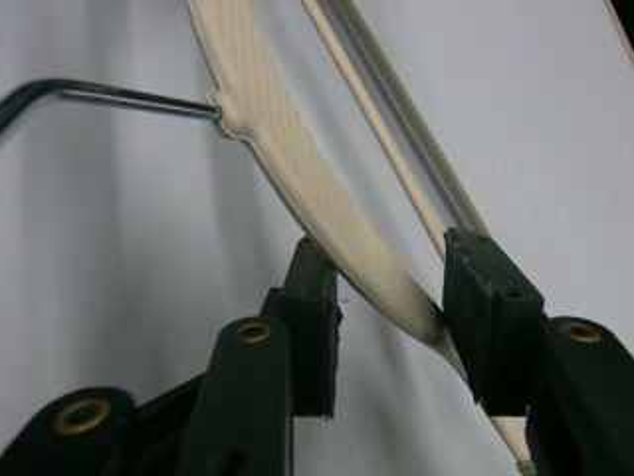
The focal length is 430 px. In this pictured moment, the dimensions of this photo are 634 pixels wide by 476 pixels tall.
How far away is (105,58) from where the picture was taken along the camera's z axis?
135mm

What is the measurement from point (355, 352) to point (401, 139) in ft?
0.313

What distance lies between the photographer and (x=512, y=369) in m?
0.075

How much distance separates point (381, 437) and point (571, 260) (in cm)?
14.9

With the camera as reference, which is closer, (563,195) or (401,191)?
(401,191)

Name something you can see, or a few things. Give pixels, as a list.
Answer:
- hanger (274, 110)
- metal hook (86, 94)

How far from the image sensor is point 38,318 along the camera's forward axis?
104mm

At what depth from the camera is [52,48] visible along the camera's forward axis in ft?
0.423

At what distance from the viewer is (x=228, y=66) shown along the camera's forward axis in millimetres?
72

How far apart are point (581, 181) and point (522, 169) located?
0.058 metres

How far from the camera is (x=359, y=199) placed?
16.2 cm

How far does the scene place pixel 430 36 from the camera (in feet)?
0.736

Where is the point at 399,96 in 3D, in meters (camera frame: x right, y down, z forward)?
(0.037, -0.063, 0.189)

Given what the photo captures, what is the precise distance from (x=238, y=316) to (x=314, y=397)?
5.3 centimetres

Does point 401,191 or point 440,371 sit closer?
point 440,371

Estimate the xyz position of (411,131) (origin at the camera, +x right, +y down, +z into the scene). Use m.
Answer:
(0.042, -0.047, 0.189)

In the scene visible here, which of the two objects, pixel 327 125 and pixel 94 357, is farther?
pixel 327 125

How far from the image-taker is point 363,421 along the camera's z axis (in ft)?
0.428
